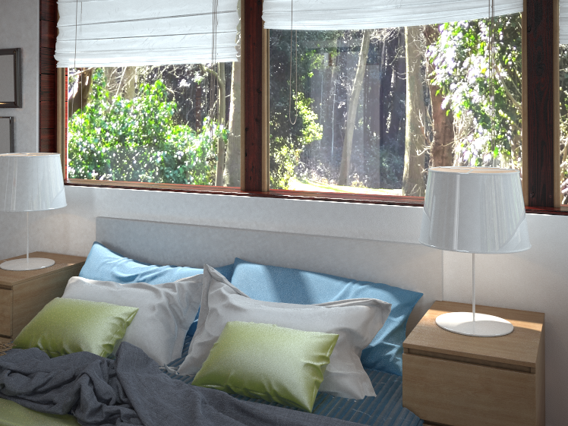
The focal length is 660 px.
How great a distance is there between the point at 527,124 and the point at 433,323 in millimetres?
948

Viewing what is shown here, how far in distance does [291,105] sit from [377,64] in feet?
1.57

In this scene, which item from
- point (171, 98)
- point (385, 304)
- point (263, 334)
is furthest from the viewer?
point (171, 98)

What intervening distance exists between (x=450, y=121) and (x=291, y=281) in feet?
3.34

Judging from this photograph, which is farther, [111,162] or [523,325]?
[111,162]

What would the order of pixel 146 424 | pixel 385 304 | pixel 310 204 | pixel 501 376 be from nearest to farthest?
pixel 146 424
pixel 501 376
pixel 385 304
pixel 310 204

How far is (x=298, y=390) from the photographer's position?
237 cm

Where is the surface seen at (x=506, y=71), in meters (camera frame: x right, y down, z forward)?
(0.97, -0.62, 2.89)

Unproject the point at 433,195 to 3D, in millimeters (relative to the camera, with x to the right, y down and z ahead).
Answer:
(554, -69, 2517)

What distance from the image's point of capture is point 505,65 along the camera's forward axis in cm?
289

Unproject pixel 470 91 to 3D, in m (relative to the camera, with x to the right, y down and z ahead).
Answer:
(0.83, -0.54, 2.96)

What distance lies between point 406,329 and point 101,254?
1562mm

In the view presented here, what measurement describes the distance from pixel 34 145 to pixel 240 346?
6.79 ft

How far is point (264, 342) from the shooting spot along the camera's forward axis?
2494mm

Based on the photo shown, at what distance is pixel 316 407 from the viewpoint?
95.8 inches

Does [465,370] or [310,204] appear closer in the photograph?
[465,370]

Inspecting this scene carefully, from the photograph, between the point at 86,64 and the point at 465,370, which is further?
the point at 86,64

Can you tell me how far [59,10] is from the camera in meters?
3.80

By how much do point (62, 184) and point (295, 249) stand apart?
1307mm

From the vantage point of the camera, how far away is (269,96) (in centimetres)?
335

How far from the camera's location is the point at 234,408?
2100 mm

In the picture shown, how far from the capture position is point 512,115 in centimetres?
291

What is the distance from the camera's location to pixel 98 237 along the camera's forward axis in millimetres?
3683
